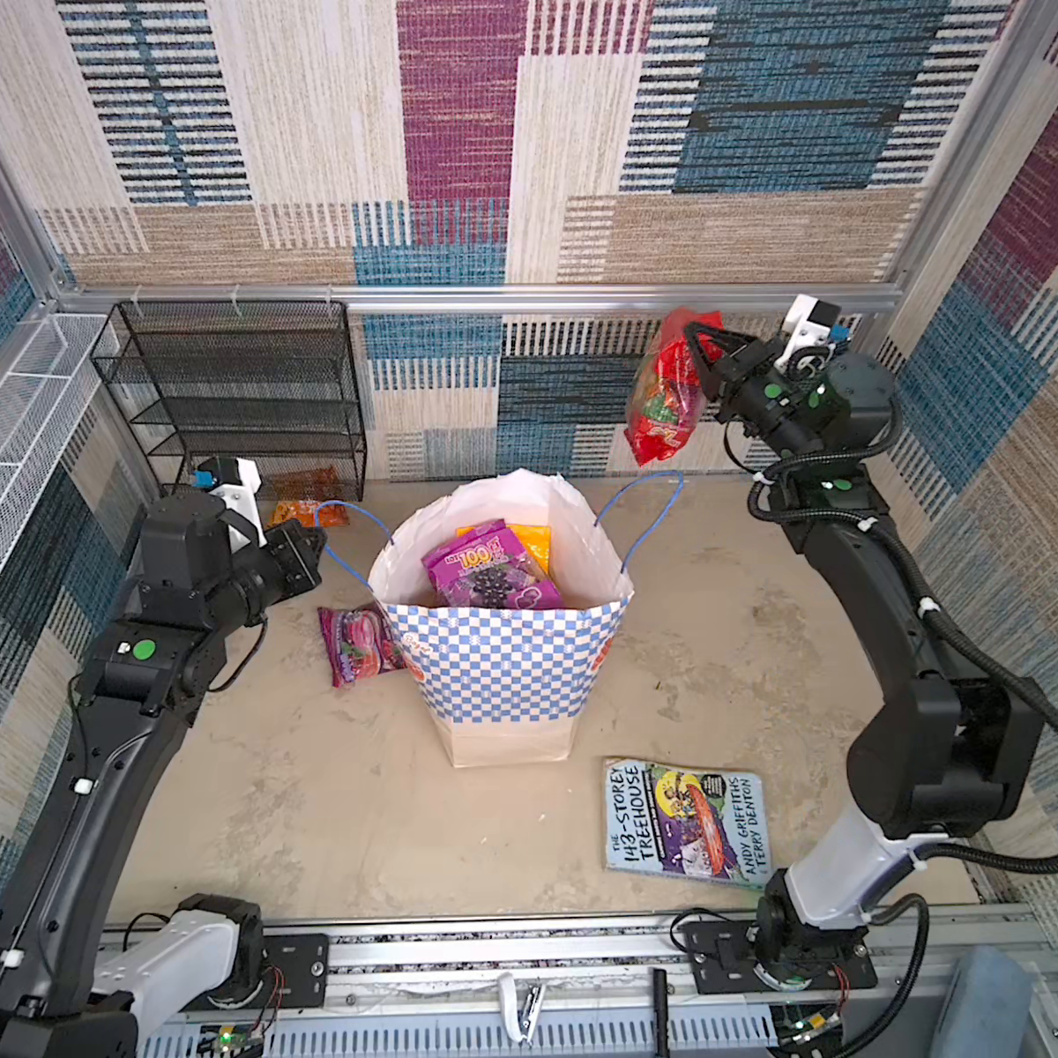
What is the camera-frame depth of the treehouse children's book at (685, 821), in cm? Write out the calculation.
Edge pixels: (604, 813), (766, 829)
Physical size ≈ 19.7 cm
Size in the image = √((766 − 604)² + (829 − 813)²) = 163 px
Focal length ≈ 670 px
Depth = focal length × physical size / size in the image = 670 × 19.7 / 163 = 81.0 cm
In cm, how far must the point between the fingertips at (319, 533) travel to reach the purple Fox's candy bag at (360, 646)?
31.0
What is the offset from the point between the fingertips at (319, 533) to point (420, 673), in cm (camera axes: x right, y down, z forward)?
10.5, 16.2, 7.3
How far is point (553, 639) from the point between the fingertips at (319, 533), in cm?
27.8
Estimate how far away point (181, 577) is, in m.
0.498
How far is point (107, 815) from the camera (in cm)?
42.3
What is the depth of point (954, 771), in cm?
47.3
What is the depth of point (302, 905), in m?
0.795
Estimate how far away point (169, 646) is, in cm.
47.7
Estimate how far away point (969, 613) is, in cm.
87.6
